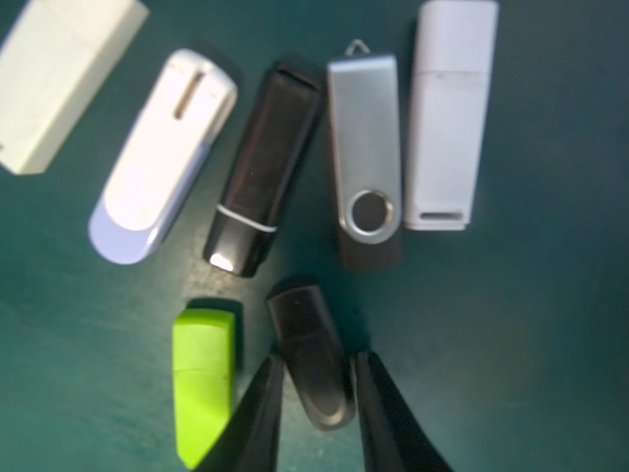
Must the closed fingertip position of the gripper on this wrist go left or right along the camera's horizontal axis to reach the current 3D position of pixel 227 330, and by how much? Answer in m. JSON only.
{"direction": "left", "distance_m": 0.027}

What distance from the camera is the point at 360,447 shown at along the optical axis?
0.107 metres

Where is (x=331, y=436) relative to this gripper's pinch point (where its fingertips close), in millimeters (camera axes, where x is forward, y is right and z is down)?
(8, 7, 25)

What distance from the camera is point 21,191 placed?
79mm

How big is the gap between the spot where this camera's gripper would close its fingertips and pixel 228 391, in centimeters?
2.9

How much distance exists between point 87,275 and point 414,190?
106mm

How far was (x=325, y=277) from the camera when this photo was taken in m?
0.089

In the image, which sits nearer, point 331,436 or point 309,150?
point 309,150

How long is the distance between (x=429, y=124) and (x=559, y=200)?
5.4 centimetres

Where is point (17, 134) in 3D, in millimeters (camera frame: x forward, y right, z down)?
(70, -81, -26)

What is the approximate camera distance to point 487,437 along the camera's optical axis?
108 millimetres

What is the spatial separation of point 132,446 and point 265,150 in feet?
0.380

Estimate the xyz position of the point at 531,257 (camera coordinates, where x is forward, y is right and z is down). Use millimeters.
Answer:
(91, 74, 7)

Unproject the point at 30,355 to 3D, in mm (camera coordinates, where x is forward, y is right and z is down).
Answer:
(91, -99, 39)

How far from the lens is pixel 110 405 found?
0.098 metres

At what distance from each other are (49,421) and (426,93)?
164 mm

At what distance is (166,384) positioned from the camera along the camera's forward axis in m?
0.096

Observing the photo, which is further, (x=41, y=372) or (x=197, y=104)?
(x=41, y=372)

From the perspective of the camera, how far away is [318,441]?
0.346 feet

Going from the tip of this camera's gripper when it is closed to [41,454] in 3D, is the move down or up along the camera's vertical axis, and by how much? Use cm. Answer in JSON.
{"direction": "down", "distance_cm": 2.9}

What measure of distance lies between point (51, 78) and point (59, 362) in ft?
0.284

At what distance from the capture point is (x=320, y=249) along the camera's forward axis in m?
0.087

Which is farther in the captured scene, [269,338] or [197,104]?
[269,338]

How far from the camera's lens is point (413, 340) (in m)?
0.097
